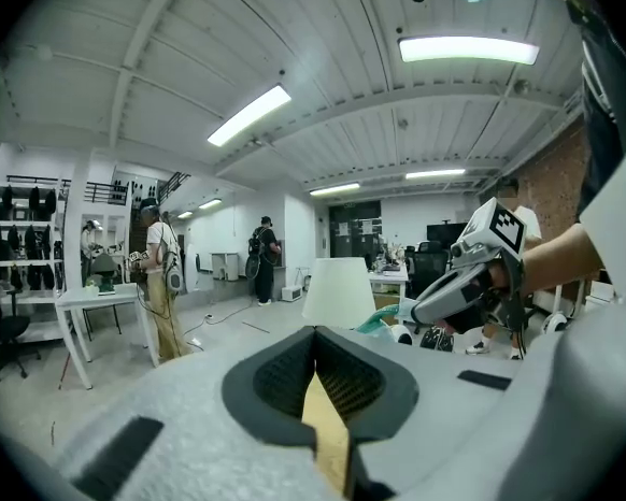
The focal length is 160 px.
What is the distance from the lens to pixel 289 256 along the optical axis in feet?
12.31

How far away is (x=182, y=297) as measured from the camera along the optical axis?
8.726 feet

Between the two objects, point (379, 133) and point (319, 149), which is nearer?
point (379, 133)

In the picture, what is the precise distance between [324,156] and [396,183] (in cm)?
216.3

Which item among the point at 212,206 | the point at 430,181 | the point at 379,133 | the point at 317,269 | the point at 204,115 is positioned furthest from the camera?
the point at 212,206

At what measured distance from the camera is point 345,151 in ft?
9.02

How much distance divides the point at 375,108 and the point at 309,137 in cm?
121.0

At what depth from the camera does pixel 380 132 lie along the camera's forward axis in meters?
2.16

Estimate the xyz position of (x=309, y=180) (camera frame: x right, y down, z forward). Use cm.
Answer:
(-10.0, -186.9, 407.6)

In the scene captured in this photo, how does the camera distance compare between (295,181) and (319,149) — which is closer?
(319,149)

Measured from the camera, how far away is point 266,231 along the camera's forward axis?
119.09 inches

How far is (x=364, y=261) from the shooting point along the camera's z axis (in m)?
0.45

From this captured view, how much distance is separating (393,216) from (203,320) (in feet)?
17.16

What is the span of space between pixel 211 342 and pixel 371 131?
3.79 meters

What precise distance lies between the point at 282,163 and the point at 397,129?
230.7 cm

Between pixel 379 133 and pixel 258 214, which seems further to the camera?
pixel 258 214

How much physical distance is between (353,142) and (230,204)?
395.1cm

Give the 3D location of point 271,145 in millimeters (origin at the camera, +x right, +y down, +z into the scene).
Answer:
(-643, -1625, 2203)

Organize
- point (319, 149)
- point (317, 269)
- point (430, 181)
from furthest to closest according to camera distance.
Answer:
point (430, 181) → point (319, 149) → point (317, 269)

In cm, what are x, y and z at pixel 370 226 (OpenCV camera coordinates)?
(171.6, -71.9, 464.8)

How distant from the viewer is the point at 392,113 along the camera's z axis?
1695 millimetres

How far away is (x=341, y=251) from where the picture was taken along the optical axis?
5.03 metres

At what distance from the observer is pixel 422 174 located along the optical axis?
9.042 feet
